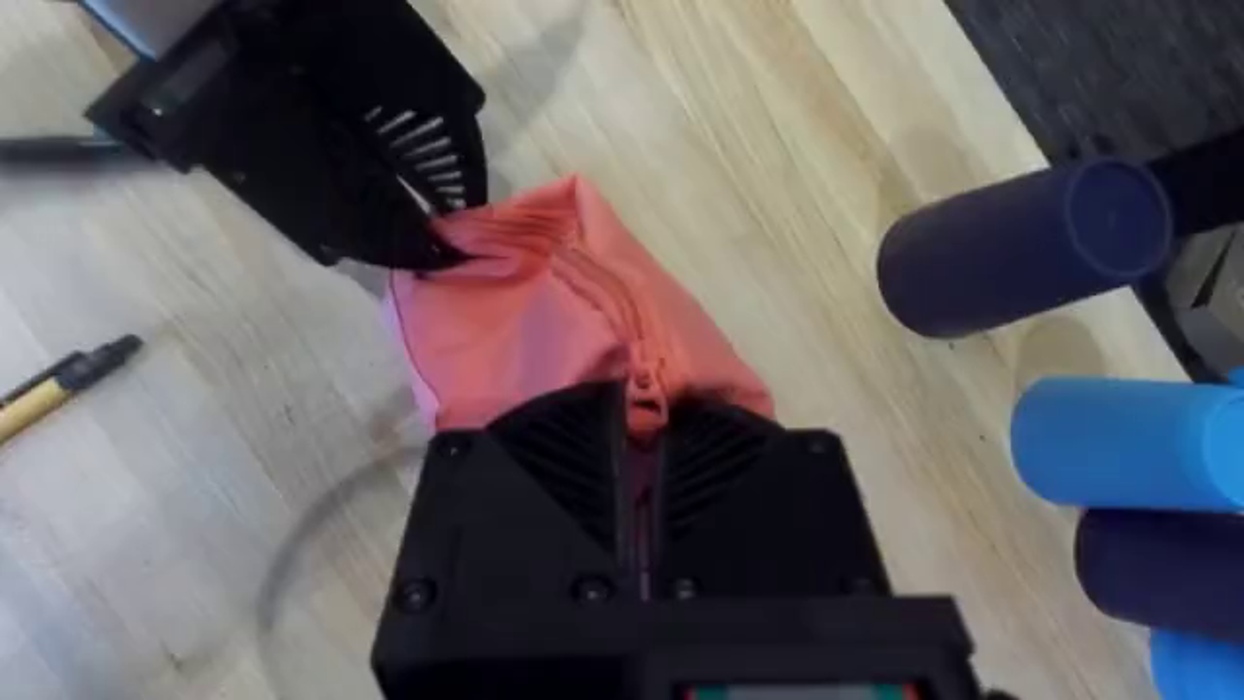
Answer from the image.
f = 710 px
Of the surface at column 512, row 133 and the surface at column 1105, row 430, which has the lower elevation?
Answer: surface at column 512, row 133
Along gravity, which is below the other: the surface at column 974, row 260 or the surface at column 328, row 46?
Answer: surface at column 974, row 260
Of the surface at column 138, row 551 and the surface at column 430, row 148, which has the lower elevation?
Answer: surface at column 138, row 551
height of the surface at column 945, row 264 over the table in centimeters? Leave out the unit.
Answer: 5
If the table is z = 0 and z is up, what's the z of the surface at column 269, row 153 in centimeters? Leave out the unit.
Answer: 15
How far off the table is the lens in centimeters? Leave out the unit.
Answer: 36
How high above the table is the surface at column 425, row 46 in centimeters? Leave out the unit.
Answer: 15
